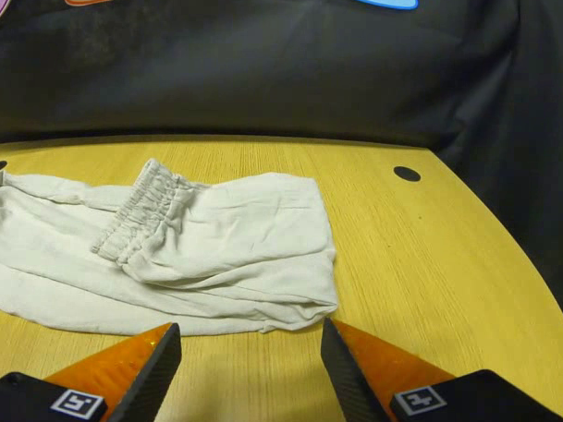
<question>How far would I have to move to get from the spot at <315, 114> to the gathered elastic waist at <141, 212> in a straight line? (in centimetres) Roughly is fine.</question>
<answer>45</answer>
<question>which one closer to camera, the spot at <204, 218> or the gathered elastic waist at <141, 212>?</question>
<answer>gathered elastic waist at <141, 212></answer>
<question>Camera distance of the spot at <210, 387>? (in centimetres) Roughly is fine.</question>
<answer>20</answer>
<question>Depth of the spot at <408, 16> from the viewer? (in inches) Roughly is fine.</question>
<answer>17</answer>
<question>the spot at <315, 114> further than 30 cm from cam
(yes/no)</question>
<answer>yes</answer>
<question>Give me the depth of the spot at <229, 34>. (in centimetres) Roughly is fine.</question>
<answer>45</answer>
